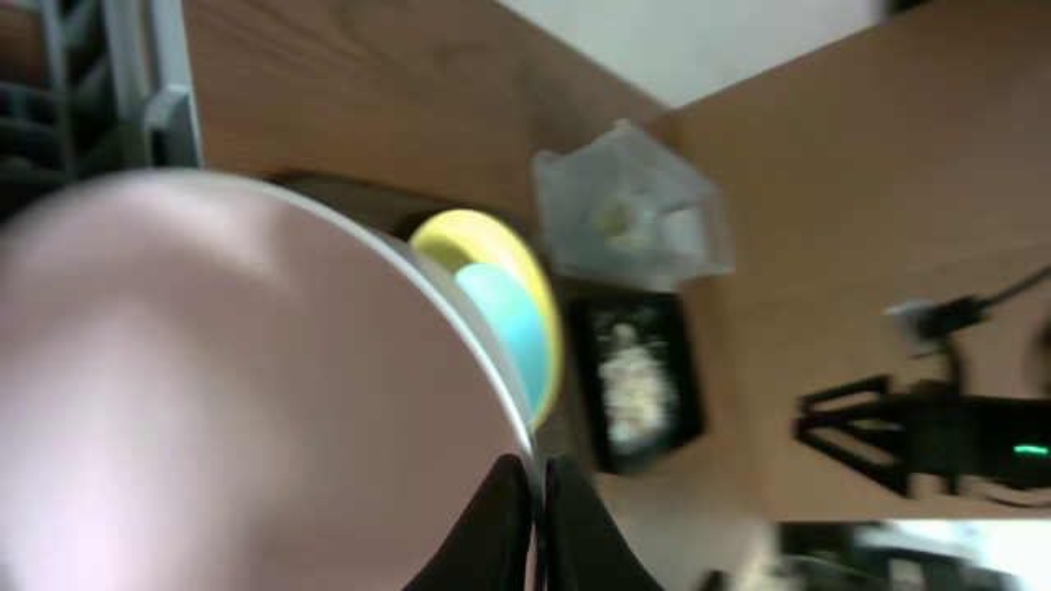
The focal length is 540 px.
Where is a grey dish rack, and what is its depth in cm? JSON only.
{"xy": [104, 122], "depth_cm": 21.7}
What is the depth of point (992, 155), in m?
0.79
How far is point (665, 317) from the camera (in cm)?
74.1
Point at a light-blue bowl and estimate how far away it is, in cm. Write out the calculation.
Pixel: (501, 297)
Endpoints: (480, 264), (545, 383)
Size in pixels = sqrt((545 - 480)**2 + (383 - 264)**2) = 136 px
Real size ~ 11.6 cm
Depth = focal length * real size / size in pixels = 540 * 11.6 / 136 = 46.1 cm
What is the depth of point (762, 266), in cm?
98.5
